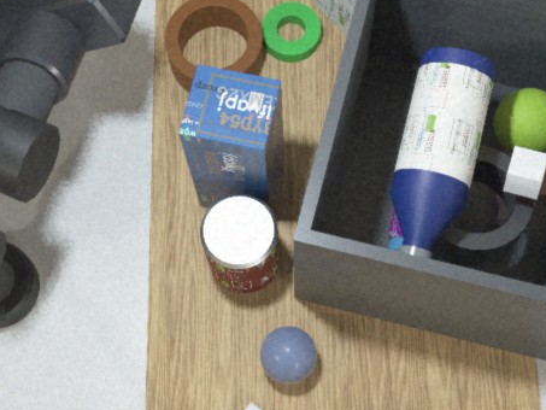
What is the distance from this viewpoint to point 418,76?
3.070 ft

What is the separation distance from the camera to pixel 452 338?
3.385ft

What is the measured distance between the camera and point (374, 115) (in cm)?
110.6

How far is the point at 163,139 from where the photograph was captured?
110.6 centimetres

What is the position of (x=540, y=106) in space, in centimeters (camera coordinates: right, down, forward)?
(26.1, -9.6, 98.4)

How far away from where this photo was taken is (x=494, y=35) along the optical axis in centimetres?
101.9

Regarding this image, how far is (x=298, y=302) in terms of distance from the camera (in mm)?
1047

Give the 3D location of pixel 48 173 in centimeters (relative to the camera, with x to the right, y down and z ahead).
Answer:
(-18.2, -2.6, 82.7)

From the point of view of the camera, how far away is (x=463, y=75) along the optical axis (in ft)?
2.979

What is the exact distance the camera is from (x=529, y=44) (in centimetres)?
101.6

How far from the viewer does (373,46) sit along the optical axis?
1108mm
